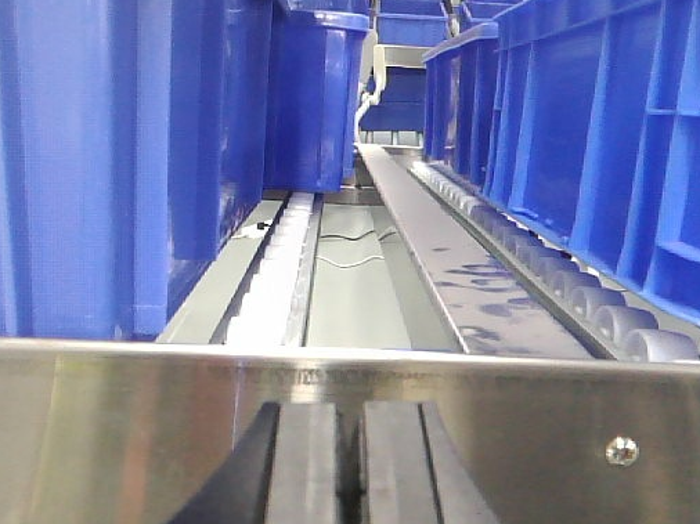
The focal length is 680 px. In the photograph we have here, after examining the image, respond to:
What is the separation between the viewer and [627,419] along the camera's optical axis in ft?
0.659

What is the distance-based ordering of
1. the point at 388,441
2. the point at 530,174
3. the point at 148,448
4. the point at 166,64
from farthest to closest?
the point at 530,174 > the point at 166,64 > the point at 148,448 > the point at 388,441

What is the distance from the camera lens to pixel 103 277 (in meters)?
0.224

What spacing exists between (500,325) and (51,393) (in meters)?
0.176

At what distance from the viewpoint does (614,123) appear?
0.344m

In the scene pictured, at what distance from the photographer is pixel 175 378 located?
0.198 meters

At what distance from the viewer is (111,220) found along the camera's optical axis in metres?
0.224

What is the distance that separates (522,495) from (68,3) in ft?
0.651

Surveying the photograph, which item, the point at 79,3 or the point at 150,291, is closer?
the point at 79,3

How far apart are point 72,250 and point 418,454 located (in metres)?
0.164

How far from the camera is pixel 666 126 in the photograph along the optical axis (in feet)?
0.950

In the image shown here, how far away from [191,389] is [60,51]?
4.25 inches

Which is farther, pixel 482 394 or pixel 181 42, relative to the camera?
pixel 181 42

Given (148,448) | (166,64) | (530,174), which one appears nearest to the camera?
(148,448)

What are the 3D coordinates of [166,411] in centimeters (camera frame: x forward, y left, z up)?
(19.6, 5.3, -4.3)

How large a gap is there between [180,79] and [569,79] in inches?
10.89

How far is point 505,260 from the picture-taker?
0.495 m

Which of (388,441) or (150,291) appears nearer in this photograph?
(388,441)

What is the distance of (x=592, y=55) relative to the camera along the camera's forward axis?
398 mm

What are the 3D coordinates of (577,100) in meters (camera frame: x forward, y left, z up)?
(0.416, -0.137, 0.098)

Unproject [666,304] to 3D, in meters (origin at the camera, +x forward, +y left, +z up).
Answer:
(0.290, -0.131, -0.018)

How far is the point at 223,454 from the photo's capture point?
0.676 feet

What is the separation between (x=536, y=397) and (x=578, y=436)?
0.052 ft
